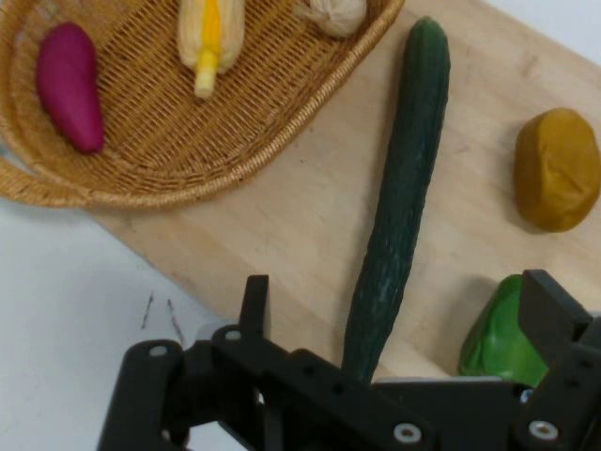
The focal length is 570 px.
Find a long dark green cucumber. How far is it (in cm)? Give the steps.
Position in the image: (398, 197)
Opposite edges: (379, 196), (424, 205)
Size in the image = √((424 − 379)² + (205 − 196)²) = 46 px
Actual size ≈ 3.4 cm
Depth = focal length × actual size / size in the image = 570 × 3.4 / 46 = 42.1 cm
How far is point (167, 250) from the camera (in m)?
0.460
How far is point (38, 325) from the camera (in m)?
0.463
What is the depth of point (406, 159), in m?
0.430
